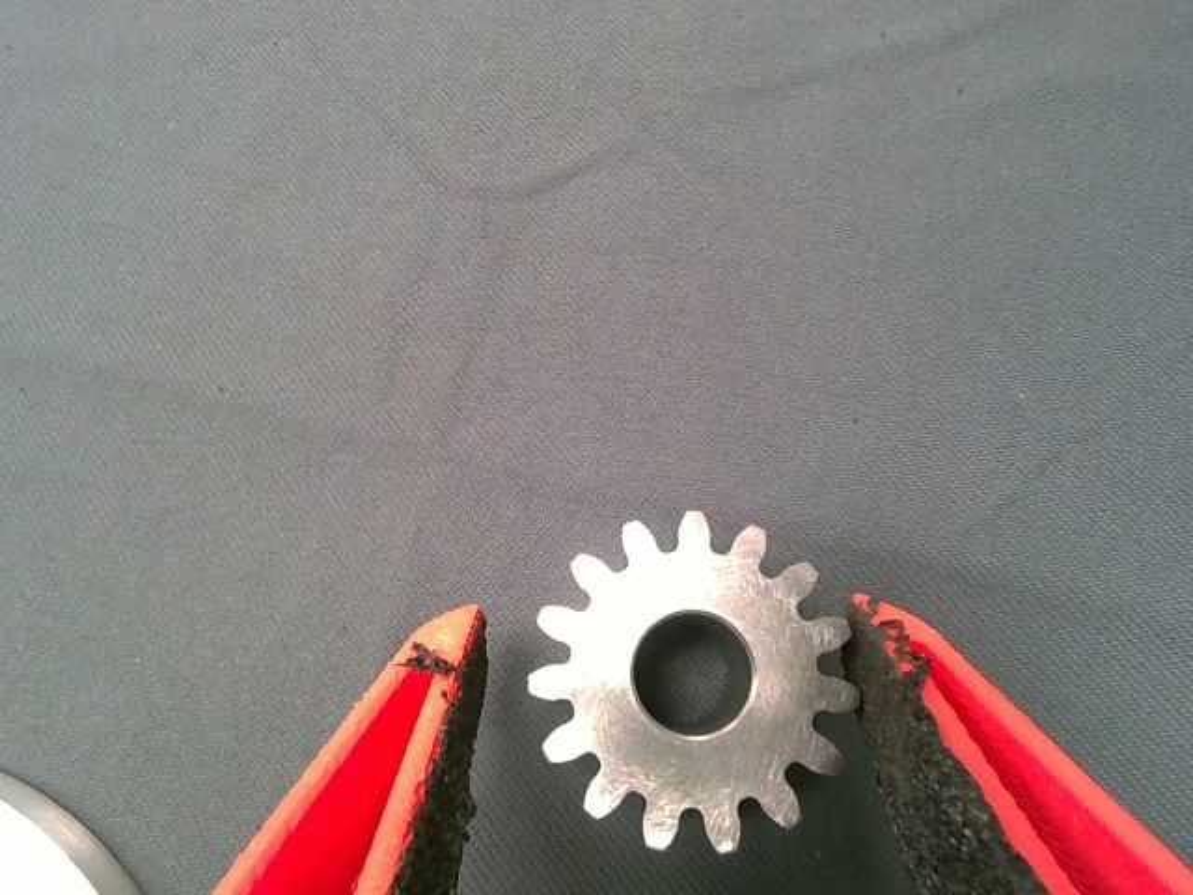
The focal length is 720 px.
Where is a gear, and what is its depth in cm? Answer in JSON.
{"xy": [705, 772], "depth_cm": 8.4}
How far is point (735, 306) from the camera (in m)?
0.13
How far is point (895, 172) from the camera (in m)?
0.14
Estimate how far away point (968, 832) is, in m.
0.07
